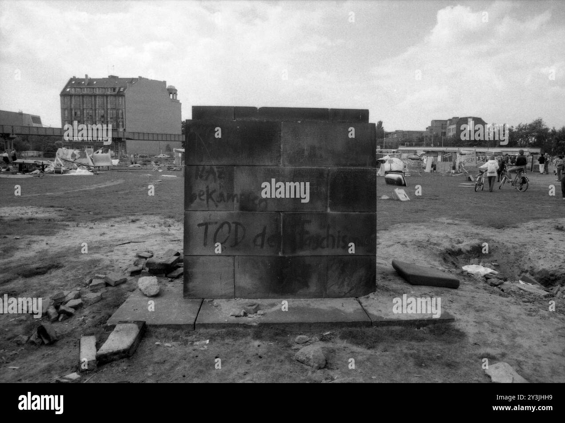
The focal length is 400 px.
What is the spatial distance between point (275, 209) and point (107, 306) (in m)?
2.46

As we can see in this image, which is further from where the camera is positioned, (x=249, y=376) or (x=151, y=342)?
(x=151, y=342)

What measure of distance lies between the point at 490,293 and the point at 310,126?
147 inches

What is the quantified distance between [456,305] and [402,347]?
1.48m

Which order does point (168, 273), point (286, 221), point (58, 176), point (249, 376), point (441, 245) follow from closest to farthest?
point (249, 376) < point (286, 221) < point (168, 273) < point (441, 245) < point (58, 176)

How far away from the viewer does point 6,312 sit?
16.5ft

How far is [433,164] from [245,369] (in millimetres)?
41104

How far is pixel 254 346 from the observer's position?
4166 millimetres

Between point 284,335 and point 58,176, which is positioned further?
point 58,176

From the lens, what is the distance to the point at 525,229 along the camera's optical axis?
405 inches

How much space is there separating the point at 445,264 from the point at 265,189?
4317mm

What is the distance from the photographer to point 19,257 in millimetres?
7418

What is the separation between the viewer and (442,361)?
388cm

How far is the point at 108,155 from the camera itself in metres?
45.7

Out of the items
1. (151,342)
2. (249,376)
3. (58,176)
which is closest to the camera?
(249,376)

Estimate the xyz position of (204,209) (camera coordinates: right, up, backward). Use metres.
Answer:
(-0.99, 0.03, -5.12)

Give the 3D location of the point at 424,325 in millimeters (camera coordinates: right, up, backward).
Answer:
(1643, -1320, -4637)

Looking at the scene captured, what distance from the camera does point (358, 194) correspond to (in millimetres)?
5239

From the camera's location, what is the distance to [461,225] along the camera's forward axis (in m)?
11.1

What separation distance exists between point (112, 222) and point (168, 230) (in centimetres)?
206

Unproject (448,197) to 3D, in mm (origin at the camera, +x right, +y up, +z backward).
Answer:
(7592, 624, -18367)

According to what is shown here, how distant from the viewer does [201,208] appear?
5.12m

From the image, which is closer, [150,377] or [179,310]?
[150,377]
